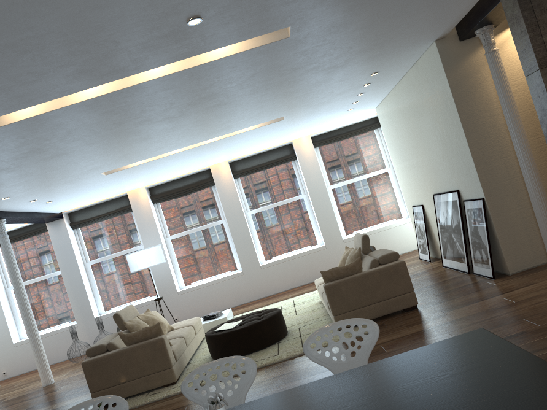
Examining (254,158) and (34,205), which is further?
(254,158)

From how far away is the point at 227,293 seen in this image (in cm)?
1154

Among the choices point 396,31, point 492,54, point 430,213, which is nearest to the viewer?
point 396,31

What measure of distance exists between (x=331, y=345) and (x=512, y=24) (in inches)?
136

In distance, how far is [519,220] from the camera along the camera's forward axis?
21.5 feet

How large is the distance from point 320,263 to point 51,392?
567 cm

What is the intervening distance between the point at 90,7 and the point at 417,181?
7.05 m

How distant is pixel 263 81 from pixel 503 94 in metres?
2.78

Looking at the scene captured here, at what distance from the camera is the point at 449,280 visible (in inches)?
291

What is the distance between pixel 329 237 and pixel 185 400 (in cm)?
648

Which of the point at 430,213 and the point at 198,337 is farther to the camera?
the point at 430,213

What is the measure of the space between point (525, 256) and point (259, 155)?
655 centimetres

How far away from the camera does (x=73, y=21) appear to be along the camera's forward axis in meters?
3.33

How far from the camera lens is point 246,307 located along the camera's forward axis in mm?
10974

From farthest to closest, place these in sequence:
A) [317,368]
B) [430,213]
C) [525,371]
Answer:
[430,213]
[317,368]
[525,371]

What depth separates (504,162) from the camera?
21.6 feet

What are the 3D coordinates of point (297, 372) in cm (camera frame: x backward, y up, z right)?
(-531, -164, 23)

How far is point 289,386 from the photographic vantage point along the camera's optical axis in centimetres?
495

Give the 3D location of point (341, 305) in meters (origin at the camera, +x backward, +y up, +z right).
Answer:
(-6.32, -1.18, 0.79)

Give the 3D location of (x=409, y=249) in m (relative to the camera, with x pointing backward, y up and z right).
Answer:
(-11.54, -0.95, 2.89)

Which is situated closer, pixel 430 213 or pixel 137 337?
pixel 137 337

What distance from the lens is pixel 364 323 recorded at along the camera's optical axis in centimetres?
298

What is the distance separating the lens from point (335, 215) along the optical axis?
11897 mm
